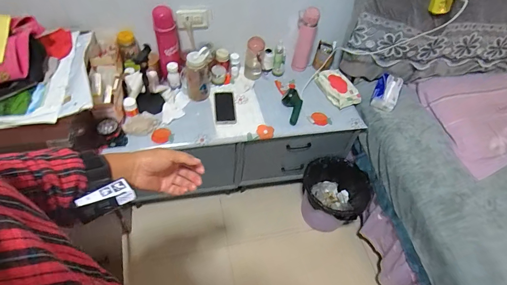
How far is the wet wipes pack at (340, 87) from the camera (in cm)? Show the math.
Edges: (323, 70), (351, 105)
Actual size: about 19.0 cm
Apparent size = sqrt((351 - 323)^2 + (105 - 70)^2) = 45 px
Focal length: about 310 px
Distance from the camera = focal length * actual size / apparent size = 310 * 19.0 / 45 = 130.9 cm
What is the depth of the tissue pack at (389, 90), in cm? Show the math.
Edges: (392, 75), (380, 110)
Actual size: about 15.3 cm
Apparent size = sqrt((392 - 380)^2 + (110 - 75)^2) = 37 px
Distance from the camera = focal length * actual size / apparent size = 310 * 15.3 / 37 = 128.2 cm
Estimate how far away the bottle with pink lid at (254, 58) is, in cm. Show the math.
Edges: (257, 36), (251, 80)
Actual size: about 18.5 cm
Apparent size = sqrt((257 - 251)^2 + (80 - 36)^2) = 44 px
Distance from the camera = focal length * actual size / apparent size = 310 * 18.5 / 44 = 130.3 cm
